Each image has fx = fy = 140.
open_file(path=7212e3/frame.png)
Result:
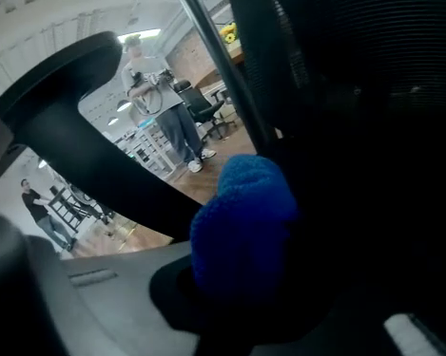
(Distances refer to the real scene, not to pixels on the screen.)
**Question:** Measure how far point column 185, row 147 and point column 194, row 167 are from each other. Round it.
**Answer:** 24 centimeters

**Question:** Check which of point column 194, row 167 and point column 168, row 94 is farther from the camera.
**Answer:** Point column 194, row 167

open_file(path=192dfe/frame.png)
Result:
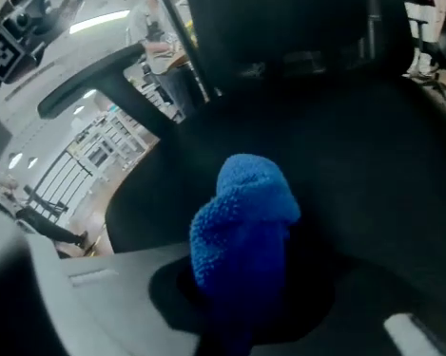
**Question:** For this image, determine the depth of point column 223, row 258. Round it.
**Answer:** 7 centimeters

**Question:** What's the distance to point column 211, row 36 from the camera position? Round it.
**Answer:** 25 centimeters

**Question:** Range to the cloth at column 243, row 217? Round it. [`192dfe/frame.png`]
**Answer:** 6 centimeters

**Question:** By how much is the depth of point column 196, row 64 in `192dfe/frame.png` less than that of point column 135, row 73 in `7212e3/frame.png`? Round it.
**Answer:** 56 centimeters

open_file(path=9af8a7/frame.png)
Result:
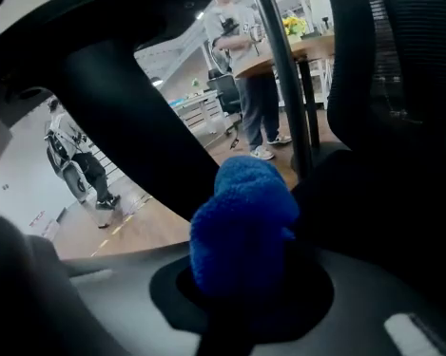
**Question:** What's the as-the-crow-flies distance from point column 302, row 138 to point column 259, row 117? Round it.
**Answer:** 83 centimeters

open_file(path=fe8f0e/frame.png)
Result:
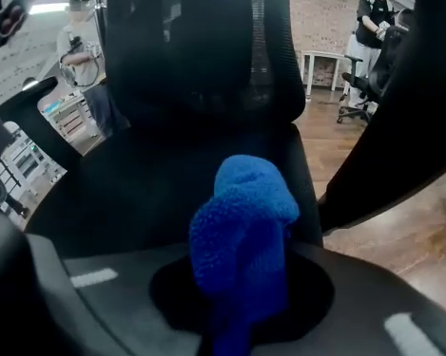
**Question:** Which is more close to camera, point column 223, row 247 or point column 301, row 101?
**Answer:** Point column 223, row 247

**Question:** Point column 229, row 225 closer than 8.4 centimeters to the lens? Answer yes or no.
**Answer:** Yes

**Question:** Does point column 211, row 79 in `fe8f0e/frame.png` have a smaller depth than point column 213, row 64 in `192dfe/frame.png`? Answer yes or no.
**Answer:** Yes

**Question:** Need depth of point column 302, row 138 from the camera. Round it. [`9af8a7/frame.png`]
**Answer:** 33 centimeters

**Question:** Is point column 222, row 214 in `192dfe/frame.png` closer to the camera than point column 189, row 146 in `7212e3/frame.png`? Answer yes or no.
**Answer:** Yes

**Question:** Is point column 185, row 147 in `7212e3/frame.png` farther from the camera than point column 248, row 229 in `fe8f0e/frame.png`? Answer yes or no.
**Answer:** Yes

